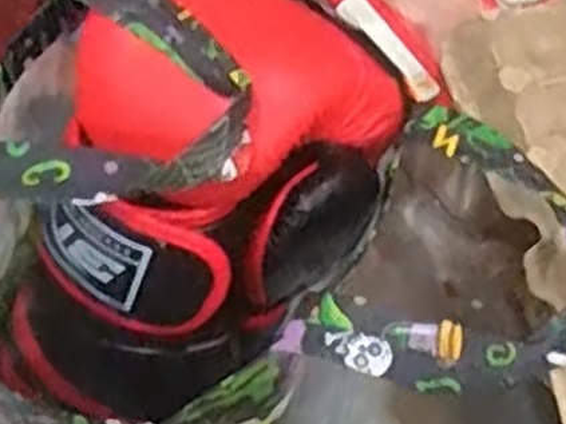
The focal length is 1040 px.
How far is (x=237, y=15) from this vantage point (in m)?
0.50

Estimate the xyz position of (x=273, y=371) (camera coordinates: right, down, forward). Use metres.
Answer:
(-0.004, 0.072, 0.470)

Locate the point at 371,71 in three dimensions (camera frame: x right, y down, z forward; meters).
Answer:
(0.041, -0.065, 0.484)

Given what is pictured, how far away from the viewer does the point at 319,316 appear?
0.42m

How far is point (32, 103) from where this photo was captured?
1.788ft

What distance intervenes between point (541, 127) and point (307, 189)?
0.18 m

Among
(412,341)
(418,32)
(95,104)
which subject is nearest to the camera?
(412,341)

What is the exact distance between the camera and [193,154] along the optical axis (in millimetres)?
403

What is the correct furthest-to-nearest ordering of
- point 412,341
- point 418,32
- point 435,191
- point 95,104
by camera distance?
point 435,191, point 418,32, point 95,104, point 412,341

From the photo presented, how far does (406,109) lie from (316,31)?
0.185 ft

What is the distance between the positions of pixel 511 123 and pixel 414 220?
20.6 cm

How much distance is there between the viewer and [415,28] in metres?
0.67

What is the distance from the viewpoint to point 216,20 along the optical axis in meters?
0.49

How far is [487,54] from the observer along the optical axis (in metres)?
0.62

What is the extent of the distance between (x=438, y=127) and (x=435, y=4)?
234mm

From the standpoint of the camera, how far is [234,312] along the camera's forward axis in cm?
54.9

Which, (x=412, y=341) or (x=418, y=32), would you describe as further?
(x=418, y=32)

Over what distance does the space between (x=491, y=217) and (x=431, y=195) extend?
47mm

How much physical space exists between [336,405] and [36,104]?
294 mm

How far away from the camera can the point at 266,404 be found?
52.7 cm

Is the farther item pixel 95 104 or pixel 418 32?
pixel 418 32

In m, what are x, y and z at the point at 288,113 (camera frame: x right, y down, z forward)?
(0.002, -0.044, 0.466)
